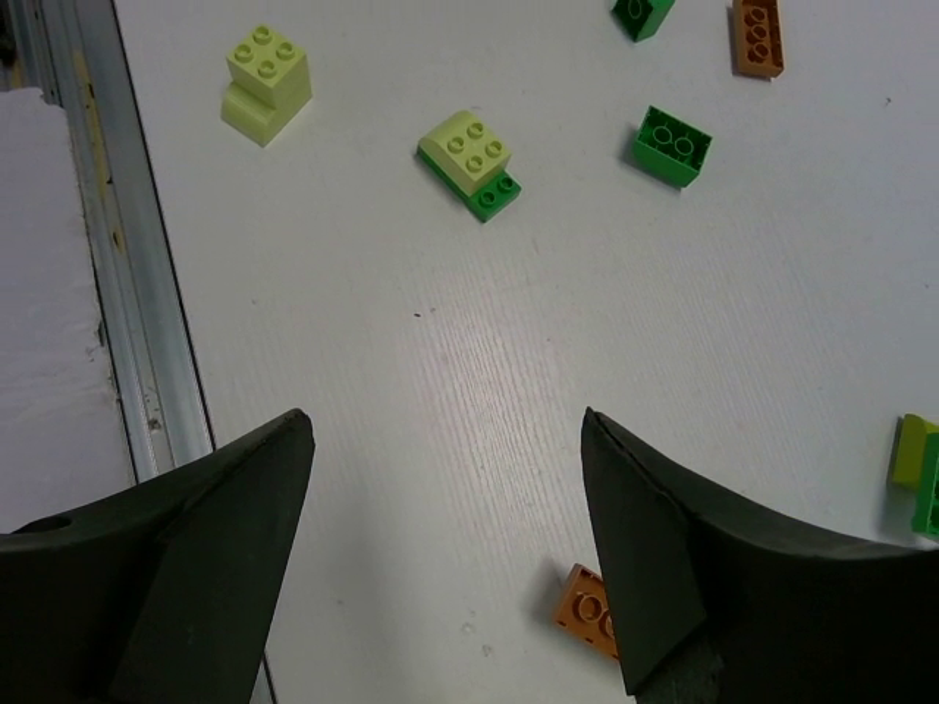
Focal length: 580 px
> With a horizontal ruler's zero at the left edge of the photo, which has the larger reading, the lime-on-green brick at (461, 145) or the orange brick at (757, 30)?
the orange brick
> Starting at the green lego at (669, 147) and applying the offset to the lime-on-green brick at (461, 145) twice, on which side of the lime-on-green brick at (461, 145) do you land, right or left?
left
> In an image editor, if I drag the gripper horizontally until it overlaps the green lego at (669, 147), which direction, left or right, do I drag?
right
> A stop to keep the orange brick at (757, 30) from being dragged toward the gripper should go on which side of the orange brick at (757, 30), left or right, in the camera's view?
left
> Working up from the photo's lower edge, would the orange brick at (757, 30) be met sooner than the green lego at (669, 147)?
no
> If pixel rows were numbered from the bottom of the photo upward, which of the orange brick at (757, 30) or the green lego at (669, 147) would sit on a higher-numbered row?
the orange brick
